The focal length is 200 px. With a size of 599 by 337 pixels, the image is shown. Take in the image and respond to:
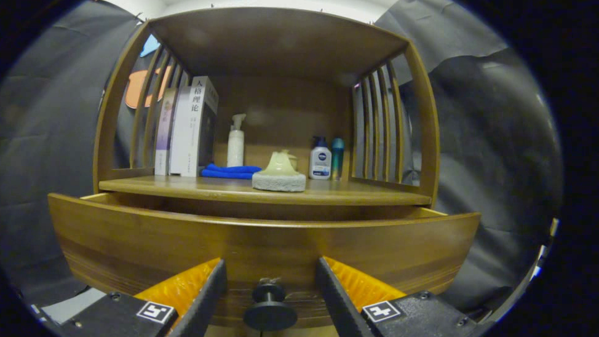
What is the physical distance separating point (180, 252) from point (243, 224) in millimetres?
60

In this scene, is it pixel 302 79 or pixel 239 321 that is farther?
pixel 302 79

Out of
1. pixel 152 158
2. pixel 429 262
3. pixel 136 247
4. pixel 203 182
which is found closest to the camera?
pixel 136 247

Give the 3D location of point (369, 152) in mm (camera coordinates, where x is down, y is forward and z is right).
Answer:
(-51, 517, 193)

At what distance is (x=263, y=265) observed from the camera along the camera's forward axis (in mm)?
130

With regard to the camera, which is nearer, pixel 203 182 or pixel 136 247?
pixel 136 247

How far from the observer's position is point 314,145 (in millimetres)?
593

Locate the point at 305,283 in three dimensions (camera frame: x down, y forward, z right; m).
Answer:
(0.106, 0.135, 0.008)

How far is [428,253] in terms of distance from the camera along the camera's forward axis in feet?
0.528

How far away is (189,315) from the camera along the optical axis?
5.4 cm

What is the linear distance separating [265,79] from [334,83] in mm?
229

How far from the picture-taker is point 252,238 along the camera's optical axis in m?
0.130

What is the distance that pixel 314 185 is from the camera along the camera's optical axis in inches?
15.21

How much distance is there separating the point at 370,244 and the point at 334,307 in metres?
0.074

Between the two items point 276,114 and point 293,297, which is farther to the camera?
point 276,114

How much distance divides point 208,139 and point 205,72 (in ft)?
0.908

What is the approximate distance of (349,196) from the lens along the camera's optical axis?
25.4 cm

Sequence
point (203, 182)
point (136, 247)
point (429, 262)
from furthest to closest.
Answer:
point (203, 182), point (429, 262), point (136, 247)

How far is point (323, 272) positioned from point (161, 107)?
0.476 metres

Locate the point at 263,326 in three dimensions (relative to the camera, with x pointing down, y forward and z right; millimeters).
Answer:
(120, 88, -19)

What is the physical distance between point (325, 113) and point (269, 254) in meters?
0.561

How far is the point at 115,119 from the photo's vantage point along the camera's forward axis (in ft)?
0.664

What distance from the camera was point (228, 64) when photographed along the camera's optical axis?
1.556 feet
